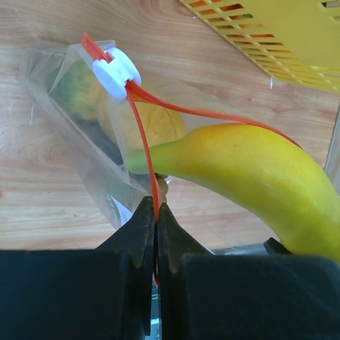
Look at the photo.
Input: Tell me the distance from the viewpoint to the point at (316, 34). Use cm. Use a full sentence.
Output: In camera coordinates, the point at (316, 34) has a depth of 23.9 cm.
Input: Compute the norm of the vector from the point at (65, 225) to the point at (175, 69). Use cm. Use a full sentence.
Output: The segment joining the point at (65, 225) and the point at (175, 69) has a length of 25.5 cm.
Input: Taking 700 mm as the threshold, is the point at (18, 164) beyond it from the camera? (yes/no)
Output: no
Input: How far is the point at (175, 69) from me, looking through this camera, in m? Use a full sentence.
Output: The camera sees the point at (175, 69) at a depth of 0.365 m.
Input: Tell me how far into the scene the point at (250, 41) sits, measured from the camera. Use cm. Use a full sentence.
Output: The camera is separated from the point at (250, 41) by 32.8 cm.
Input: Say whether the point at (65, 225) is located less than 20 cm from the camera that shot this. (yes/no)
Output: no
